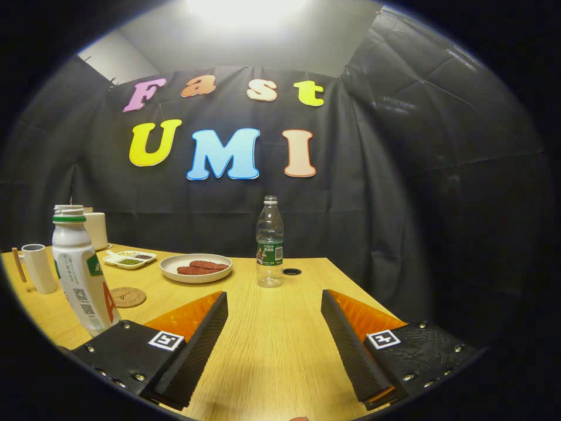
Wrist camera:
The wooden counter seen at (273, 352) is how far from the camera? Report lengths in centimeters. Number only.
Answer:
16.8
the depth at the round cork coaster seen at (128, 296)? Report lengths in centimeters. Number only.
Answer:
25.0
So how far away from us is the small divided dish seen at (130, 259) in this picture? Report lengths in centimeters. Number only.
Answer:
44.3
How far off is the spot at (166, 211) from whoever took this picture? Report lengths in centimeters. Number only.
Answer:
82.1
Depth reading at the spot at (381, 233)? Report lengths in centimeters. Number only.
Answer:
77.3
Can you estimate how far the wooden counter seen at (273, 352) is from the spot at (294, 158)? Report lengths in centimeters. Number only.
Answer:
90.9
The round cork coaster seen at (128, 296) and the spot at (253, 236): distance? Report lengths in centimeters. Number only.
Answer:
65.2
